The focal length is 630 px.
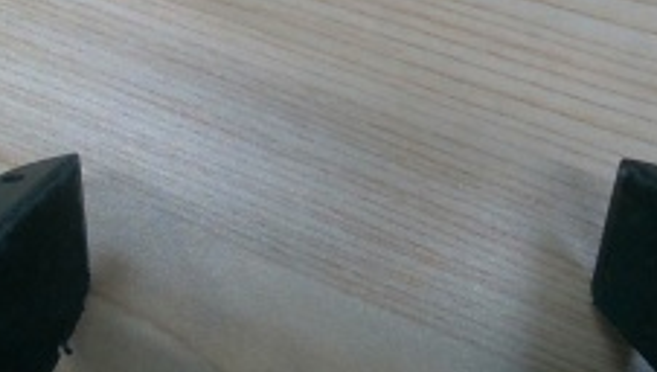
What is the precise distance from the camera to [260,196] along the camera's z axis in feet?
0.35

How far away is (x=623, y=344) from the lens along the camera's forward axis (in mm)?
101

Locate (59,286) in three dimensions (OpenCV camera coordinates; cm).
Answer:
(-3.4, 1.3, 7.9)

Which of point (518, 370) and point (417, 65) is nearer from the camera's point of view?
point (518, 370)

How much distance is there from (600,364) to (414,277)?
0.03 metres

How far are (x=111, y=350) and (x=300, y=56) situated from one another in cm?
6.2

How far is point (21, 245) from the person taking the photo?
0.227 feet

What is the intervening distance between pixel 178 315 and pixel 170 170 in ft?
0.08

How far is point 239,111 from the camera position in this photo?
0.11 m

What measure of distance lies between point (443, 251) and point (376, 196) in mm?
14

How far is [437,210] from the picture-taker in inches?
4.26

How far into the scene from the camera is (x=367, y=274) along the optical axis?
103 millimetres

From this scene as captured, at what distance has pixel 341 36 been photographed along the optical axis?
0.12m

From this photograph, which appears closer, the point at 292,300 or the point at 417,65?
the point at 292,300

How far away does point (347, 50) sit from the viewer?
0.12m

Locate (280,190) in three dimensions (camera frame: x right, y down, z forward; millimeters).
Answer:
(-8, 1, 108)

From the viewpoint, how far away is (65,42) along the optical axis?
118 millimetres

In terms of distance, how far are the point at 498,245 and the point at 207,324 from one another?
4.9cm

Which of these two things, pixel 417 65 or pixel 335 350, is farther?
pixel 417 65

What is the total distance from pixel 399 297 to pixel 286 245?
2.0 cm

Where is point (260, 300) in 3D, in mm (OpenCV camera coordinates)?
(-11, 18, 100)
